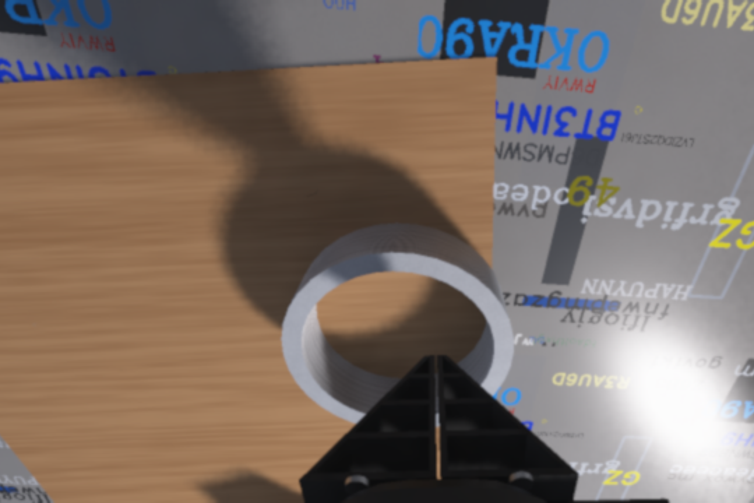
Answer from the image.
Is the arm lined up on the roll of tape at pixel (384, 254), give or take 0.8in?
No.
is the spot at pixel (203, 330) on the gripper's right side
No.
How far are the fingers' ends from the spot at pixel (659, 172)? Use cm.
10.9cm away.
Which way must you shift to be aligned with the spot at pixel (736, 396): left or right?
The spot at pixel (736, 396)? right.
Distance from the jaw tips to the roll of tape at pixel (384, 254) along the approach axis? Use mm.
17mm forward.
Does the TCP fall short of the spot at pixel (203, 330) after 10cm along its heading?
No.
